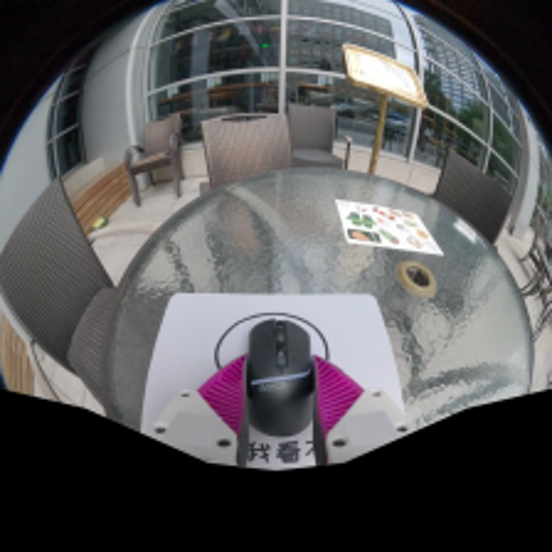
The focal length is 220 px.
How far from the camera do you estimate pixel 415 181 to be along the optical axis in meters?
2.409

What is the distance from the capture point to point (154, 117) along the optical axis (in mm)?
1964

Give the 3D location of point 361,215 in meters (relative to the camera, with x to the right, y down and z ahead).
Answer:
(0.168, -0.119, 0.395)

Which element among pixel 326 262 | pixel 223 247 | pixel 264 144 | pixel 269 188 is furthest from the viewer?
pixel 264 144

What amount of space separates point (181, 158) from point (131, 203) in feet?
2.767

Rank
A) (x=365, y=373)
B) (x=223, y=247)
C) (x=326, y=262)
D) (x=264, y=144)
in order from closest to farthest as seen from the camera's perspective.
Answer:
1. (x=365, y=373)
2. (x=326, y=262)
3. (x=223, y=247)
4. (x=264, y=144)

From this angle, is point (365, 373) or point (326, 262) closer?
point (365, 373)

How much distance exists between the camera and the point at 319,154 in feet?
6.203

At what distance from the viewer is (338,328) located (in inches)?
8.96

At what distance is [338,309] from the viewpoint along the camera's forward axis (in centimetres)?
24.6

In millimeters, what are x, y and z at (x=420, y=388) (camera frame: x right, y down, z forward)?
(158, 124, 171)

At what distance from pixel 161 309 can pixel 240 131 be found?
3.569 ft

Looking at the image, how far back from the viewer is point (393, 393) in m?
0.172

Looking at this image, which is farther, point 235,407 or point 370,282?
point 370,282

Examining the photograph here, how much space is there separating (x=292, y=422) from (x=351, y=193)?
0.479 meters

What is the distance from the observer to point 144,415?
0.151 metres

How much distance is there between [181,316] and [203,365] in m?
0.071

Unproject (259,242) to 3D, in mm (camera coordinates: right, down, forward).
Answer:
(-26, -51, 332)

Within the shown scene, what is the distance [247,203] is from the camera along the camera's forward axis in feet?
1.379

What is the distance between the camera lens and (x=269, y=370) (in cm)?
13.9

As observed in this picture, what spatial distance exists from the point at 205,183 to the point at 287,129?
1.967ft

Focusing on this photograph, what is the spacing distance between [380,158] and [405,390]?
294.2 centimetres

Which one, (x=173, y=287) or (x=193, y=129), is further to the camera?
(x=193, y=129)
